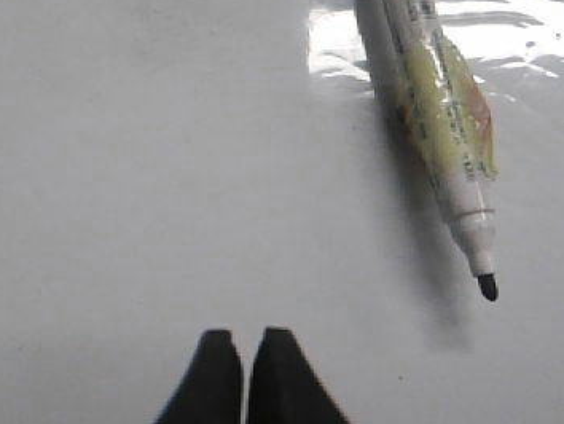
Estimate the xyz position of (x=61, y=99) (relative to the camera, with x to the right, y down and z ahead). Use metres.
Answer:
(-0.076, -0.039, 0.266)

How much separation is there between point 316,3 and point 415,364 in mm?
129

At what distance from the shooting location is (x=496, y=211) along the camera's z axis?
263 millimetres

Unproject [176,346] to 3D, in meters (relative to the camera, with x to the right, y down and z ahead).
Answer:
(-0.033, 0.042, 0.247)

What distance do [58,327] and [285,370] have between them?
6.42 inches

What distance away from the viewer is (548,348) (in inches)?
9.93

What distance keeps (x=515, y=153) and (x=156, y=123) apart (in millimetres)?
122

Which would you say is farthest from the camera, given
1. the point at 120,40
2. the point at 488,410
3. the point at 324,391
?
the point at 120,40

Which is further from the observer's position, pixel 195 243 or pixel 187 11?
pixel 187 11

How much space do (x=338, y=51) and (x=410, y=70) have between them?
0.112 ft

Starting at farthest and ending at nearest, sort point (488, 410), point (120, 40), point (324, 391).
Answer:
point (120, 40)
point (488, 410)
point (324, 391)

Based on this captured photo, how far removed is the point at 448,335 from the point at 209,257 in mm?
79

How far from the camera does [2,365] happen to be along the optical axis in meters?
0.24

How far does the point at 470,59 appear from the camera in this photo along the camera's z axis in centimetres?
27.8

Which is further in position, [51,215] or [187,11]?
[187,11]

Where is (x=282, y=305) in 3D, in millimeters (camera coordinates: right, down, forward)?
(0, 29, 252)

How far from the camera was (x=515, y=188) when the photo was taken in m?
0.27

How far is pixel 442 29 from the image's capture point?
256 millimetres

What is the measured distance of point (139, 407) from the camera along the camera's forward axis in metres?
0.24

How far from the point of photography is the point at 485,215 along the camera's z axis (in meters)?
0.24

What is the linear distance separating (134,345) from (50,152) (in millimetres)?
71

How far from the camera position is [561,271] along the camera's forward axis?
259mm

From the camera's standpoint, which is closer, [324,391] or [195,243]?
[324,391]
